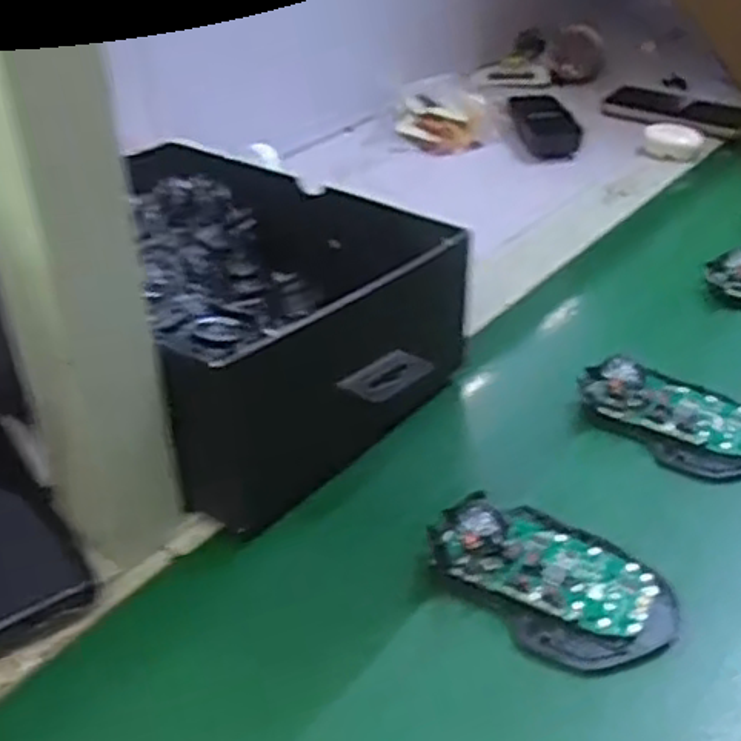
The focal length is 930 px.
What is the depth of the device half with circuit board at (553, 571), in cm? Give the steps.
Endpoints: (427, 530), (674, 641)
Real size ≈ 12.3 cm
Size in pixels = sqrt((674 - 427)^2 + (641 - 530)^2) = 271 px
Depth = focal length * real size / size in pixels = 930 * 12.3 / 271 = 42.2 cm
